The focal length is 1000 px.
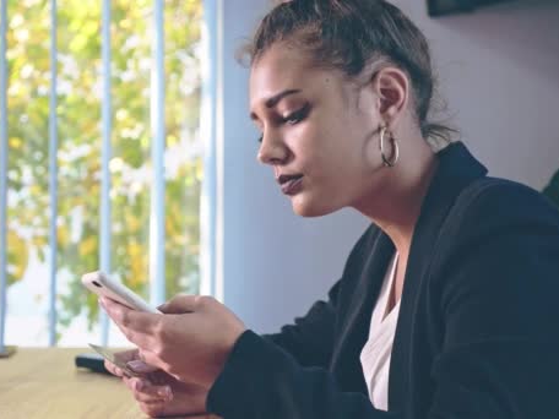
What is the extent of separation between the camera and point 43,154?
2.51 meters

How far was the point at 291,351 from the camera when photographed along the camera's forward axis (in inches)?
66.2

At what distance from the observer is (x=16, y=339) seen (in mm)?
2508

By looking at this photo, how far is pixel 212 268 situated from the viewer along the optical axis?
2.61 meters

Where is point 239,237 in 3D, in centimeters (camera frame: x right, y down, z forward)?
(-11, 7, 264)

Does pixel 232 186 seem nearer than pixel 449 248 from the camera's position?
No

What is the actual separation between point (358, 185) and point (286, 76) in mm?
162

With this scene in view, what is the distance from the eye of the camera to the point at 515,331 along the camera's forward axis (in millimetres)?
962

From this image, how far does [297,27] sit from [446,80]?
4.66 feet

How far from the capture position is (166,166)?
8.55ft

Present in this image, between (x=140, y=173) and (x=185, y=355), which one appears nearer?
(x=185, y=355)

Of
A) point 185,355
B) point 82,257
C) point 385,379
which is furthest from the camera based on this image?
point 82,257

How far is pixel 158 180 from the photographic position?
8.49ft

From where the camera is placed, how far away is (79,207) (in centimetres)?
254

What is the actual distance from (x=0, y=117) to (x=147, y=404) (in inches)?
53.1

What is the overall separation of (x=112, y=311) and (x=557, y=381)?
0.47 meters

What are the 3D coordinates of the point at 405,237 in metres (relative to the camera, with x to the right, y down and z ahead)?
(0.17, 0.04, 1.36)

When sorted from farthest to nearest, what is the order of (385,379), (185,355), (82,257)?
(82,257)
(385,379)
(185,355)

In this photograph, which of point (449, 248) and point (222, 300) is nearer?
point (449, 248)

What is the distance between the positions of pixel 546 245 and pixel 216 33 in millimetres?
1754

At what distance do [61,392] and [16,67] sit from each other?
1.22 m

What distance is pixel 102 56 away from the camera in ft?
8.27

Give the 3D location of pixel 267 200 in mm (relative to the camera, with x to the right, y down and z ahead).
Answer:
(-31, -24, 2633)
